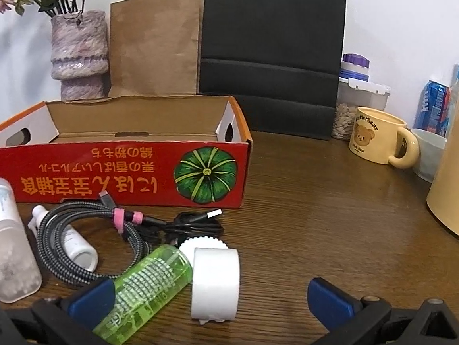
### Tell me which of the black bag at pixel [271, 50] and the small white bottle at pixel [77, 245] is more distant from the lens.
black bag

### The white cylinder at pixel [216, 291], length end to end (cm)?
4.4

### If you measured from the camera, would the green bottle at pixel [148, 295] or the yellow mug at pixel [377, 141] be closer?
green bottle

### Can you see whether the brown paper bag at pixel [156, 46] or the frosted plastic container at pixel [1, 241] is farther from the camera?
brown paper bag

### Is the box at pixel [108, 177] or is the white cylinder at pixel [216, 291] the farther one from the camera?
box

### Would a ruler show the white cylinder at pixel [216, 291] as wider than 1 centimetre? (Y/N)
Y

